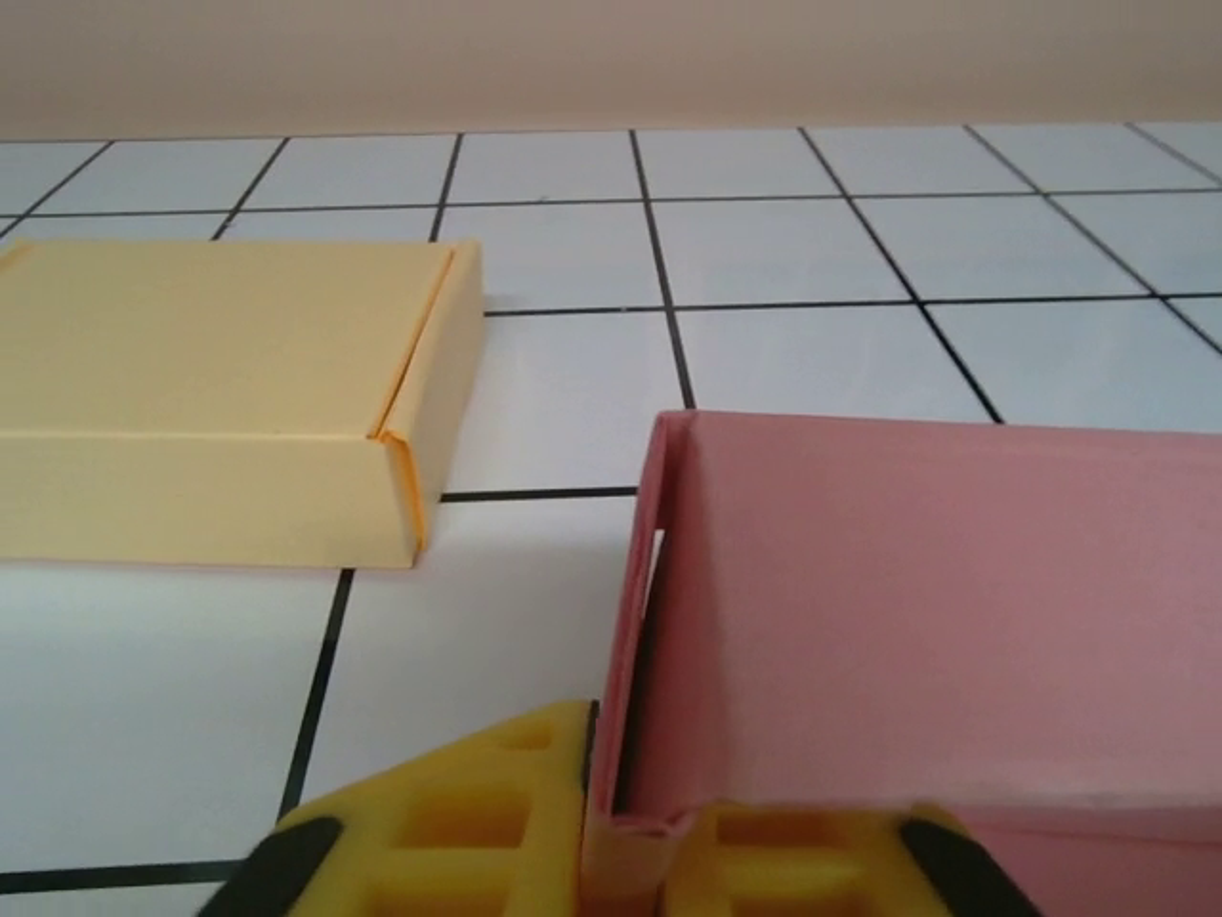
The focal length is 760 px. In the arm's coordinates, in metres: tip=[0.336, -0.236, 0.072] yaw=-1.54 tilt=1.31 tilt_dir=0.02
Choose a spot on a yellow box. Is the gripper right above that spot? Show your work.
Yellow box: at (210, 402)
Going straight down, the gripper lands: below the image
Gap right in the image ≈ -0.099 m
Gap up in the image ≈ 0.100 m
Image right, in the arm's axes = (cos(yaw), sin(yaw)) = (cos(-1.54), sin(-1.54)) = (0.031, -1.000)
Image up, in the arm's axes = (-sin(yaw), cos(yaw)) = (1.000, 0.031)
Move = gap right * image right + gap up * image up = -0.099 * (0.031, -1.000) + 0.100 * (1.000, 0.031) = (0.097, 0.102) m
Target = tip + move = (0.336, -0.236) + (0.097, 0.102) = (0.433, -0.134) m
Length of the move = sqrt(0.097^2 + 0.102^2) = 0.141 m
Lined up (within 0.02 m)? 0.141 >= 0.02, so no
